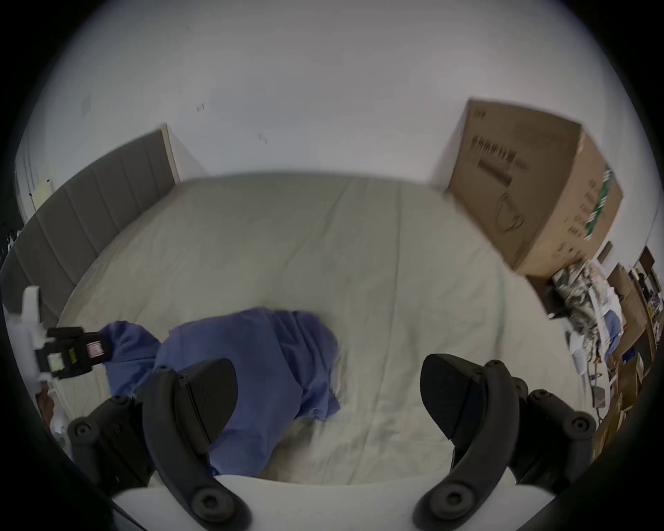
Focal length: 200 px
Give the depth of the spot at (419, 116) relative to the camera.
about 24.4 in
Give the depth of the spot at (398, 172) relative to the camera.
about 32.4 in
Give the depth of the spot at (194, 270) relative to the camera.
about 14.0 in
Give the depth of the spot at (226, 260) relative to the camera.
about 14.9 in
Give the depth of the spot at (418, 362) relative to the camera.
about 10.1 in
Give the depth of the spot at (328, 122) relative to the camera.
about 27.7 in
